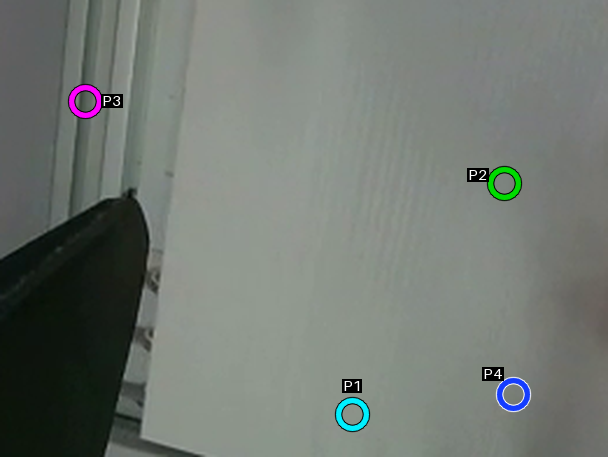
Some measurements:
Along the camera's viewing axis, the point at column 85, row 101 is 422 mm out.
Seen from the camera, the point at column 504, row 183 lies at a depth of 355 mm.
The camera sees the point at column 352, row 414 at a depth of 405 mm.
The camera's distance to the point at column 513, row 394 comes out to 382 mm.
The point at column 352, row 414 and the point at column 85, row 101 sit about 184 mm from each other.
